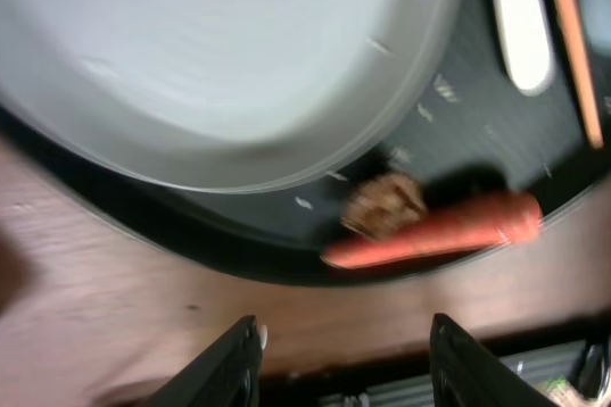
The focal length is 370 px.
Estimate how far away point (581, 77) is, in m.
0.193
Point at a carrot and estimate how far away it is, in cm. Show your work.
Location: (497, 218)
Edge pixels: (329, 246), (540, 212)
Size in the image = √((540 − 329)² + (246 − 212)²) = 214 px
Real size ≈ 12.7 cm
Distance from the camera = focal length × real size ÷ size in the image = 370 × 12.7 ÷ 214 = 22.0 cm
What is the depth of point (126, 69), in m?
0.164
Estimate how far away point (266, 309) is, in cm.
27.0
